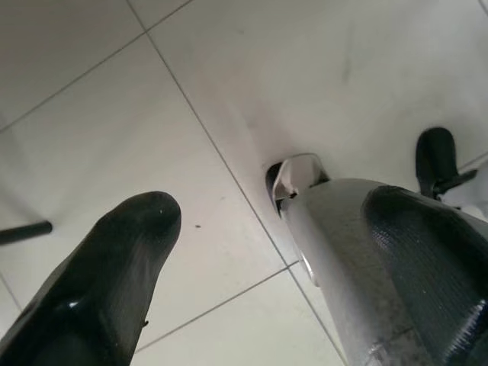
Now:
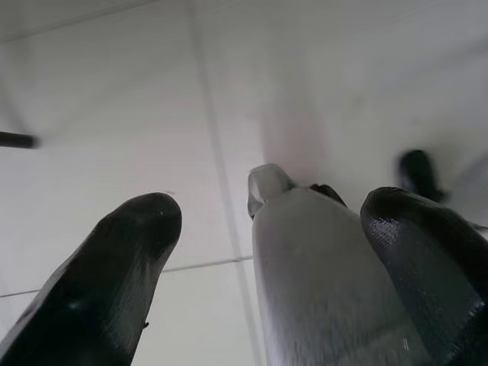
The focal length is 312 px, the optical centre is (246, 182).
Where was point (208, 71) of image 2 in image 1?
[194, 96]
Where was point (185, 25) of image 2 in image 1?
[157, 60]
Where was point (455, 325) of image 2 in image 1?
on the gripper
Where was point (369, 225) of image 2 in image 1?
on the gripper
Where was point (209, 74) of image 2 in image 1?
[196, 98]
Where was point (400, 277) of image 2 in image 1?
on the gripper
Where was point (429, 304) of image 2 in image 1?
on the gripper
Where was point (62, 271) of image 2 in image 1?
on the gripper
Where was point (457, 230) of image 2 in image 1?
on the gripper
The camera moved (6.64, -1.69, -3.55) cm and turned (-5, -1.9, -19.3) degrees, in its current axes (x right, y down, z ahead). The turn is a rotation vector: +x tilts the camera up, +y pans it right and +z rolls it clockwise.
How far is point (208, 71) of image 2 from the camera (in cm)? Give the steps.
Same point in image 1: (194, 96)
Lens distortion: small
Without the rotation = (194, 96) rotated by (5, 1.9, 19.3) degrees = (240, 56)
Shift in x = 240 - 208 = 32 px
Pixels from centre = 240 - 246 = -6 px
Depth = (focal length * move right - pixels from centre * move ahead) / shift = (312 * 6.64 - (-6) * (-3.55)) / 32 = (2071.68 - 21.3) / 32 = 2050.38 / 32 = 64.1 cm
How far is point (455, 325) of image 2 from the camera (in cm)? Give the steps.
Same point in image 1: it moves with the camera, so can't triangulate
Depth: about 6.4 cm
